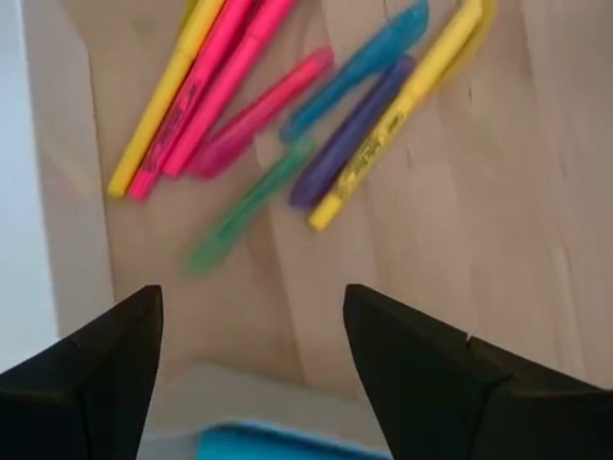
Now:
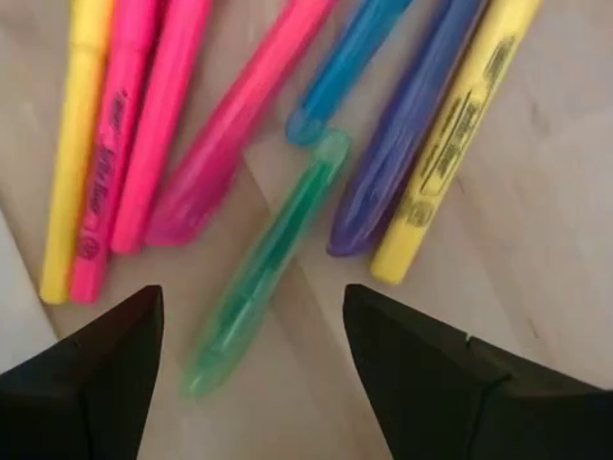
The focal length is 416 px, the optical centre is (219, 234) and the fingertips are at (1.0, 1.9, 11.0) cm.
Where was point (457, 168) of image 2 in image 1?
[365, 173]
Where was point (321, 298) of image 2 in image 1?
[275, 230]
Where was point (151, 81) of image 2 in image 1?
[215, 81]
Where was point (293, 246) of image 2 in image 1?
[269, 195]
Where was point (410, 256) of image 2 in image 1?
[331, 216]
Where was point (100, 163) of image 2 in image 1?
[173, 116]
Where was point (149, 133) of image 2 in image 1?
[207, 108]
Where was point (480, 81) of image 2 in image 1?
[383, 132]
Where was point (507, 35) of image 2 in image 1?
[400, 113]
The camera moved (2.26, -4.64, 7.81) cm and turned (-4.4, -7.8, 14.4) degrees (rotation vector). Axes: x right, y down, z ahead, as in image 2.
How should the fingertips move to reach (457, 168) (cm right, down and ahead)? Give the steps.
Same point in image 1: (365, 173)
Lens distortion: small
Without the rotation = (365, 173) rotated by (4.4, 7.8, -14.4) degrees = (409, 91)
Shift in y = 91 − 168 = -77 px
Pixels from centre = 91 − 234 = -143 px
Depth = (focal length × move down − pixels from centre × move ahead) ÷ shift = (416 × (-4.64) − (-143) × 7.81) ÷ (-77) = (-1930.24 − (-1116.83)) ÷ (-77) = -813.41 ÷ (-77) = 10.6 cm
Right of the camera = (x − centre x) × depth ÷ focal length = (457 − 219) × 10.6 ÷ 416 = 6.1 cm
Down from the camera = (y − centre y) × depth ÷ focal length = (168 − 234) × 10.6 ÷ 416 = -1.7 cm
Offset = (right, down, depth) − fingertips = (6.1, -1.7, 10.6) − (1.0, 1.9, 11.0) = (5.1, -3.6, -0.4) cm
Between the fingers? no
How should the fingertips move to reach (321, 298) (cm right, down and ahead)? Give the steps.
Same point in image 1: (275, 230)
Lens distortion: small
Without the rotation = (275, 230) rotated by (4.4, 7.8, -14.4) degrees = (327, 176)
Shift in y = 176 − 298 = -122 px
Pixels from centre = 176 − 234 = -58 px
Depth = (focal length × move down − pixels from centre × move ahead) ÷ shift = (416 × (-4.64) − (-58) × 7.81) ÷ (-122) = (-1930.24 − (-452.98)) ÷ (-122) = -1477.26 ÷ (-122) = 12.1 cm
Right of the camera = (x − centre x) × depth ÷ focal length = (321 − 219) × 12.1 ÷ 416 = 3.0 cm
Down from the camera = (y − centre y) × depth ÷ focal length = (298 − 234) × 12.1 ÷ 416 = 1.9 cm
Offset = (right, down, depth) − fingertips = (3.0, 1.9, 12.1) − (1.0, 1.9, 11.0) = (2.0, 0.0, 1.1) cm
Between the fingers? maybe
